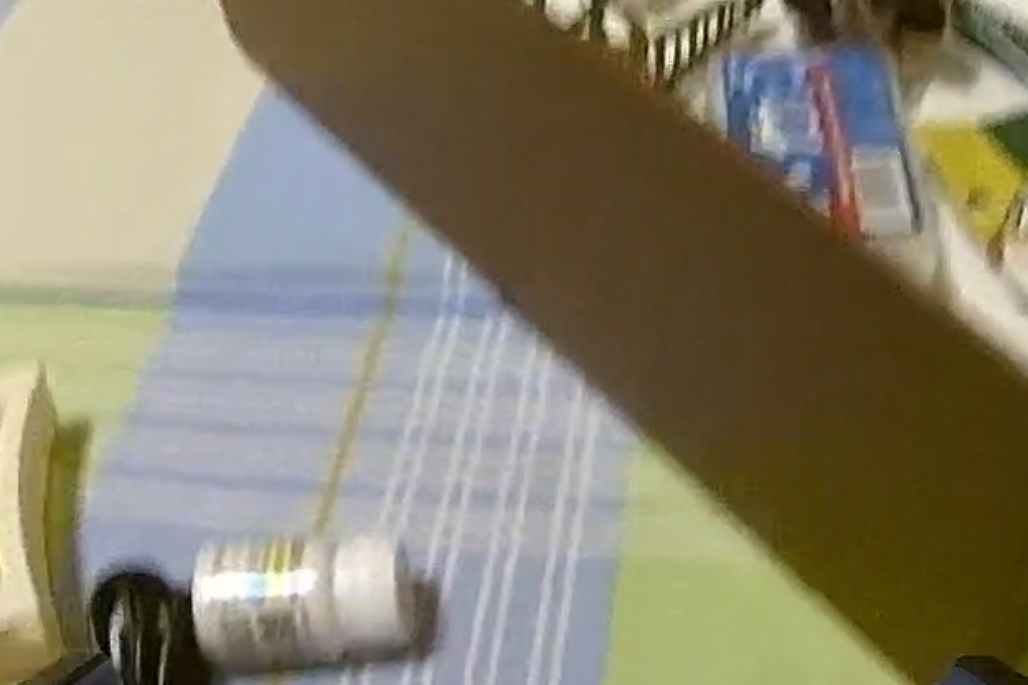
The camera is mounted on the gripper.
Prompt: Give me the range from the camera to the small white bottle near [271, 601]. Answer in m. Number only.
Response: 0.267

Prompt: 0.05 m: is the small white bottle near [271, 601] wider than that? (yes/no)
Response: No

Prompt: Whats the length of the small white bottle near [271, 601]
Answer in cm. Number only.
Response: 5.2

